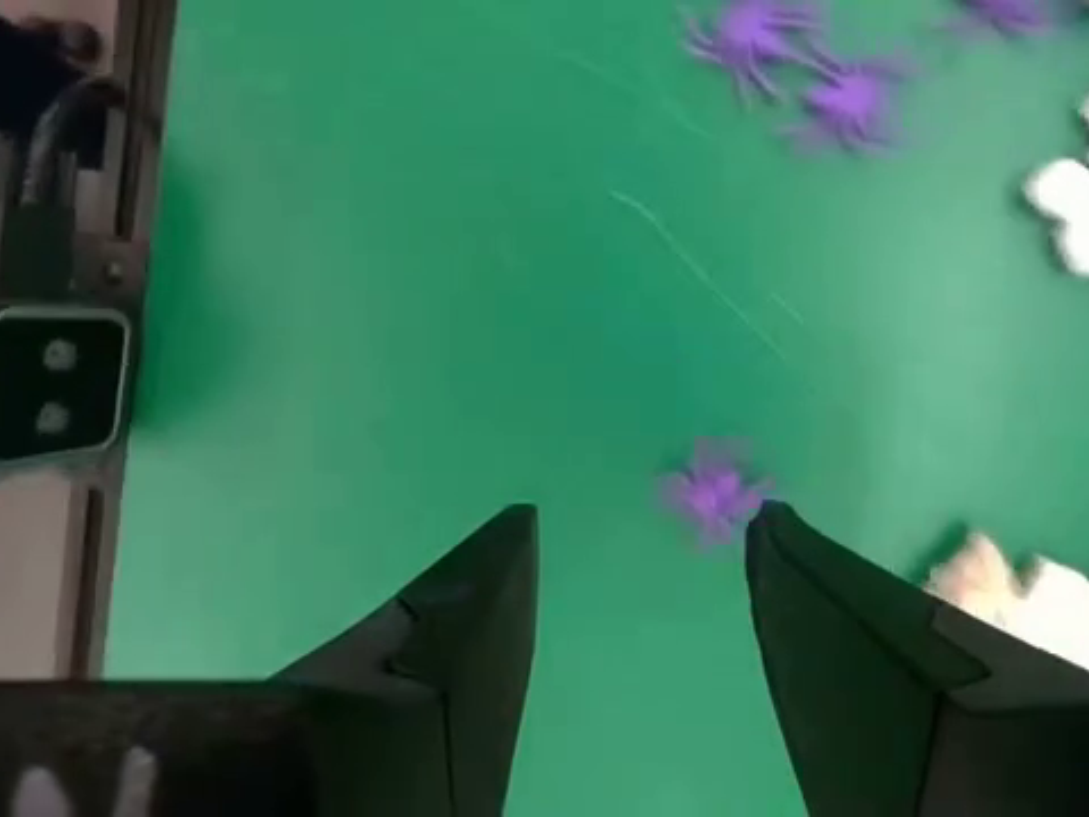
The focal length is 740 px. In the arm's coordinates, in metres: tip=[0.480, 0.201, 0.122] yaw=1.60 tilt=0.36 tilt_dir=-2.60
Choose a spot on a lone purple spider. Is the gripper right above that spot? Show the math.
Lone purple spider: pixel (713, 489)
Spot straight below the gripper: (670, 463)
Gap right in the image ≈ 0.012 m
Gap up in the image ≈ -0.006 m
Image right, in the arm's axes = (cos(yaw), sin(yaw)) = (cos(1.60), sin(1.60)) = (-0.029, 1.000)
Image up, in the arm's axes = (-sin(yaw), cos(yaw)) = (-1.000, -0.029)
Move = gap right * image right + gap up * image up = 0.012 * (-0.029, 1.000) + (-0.006) * (-1.000, -0.029) = (0.006, 0.012) m
Target = tip + move = (0.480, 0.201) + (0.006, 0.012) = (0.486, 0.213) m
Distance to move = sqrt(0.006^2 + 0.012^2) = 0.013 m
Lined up (within 0.02 m)? 0.013 < 0.02, so yes
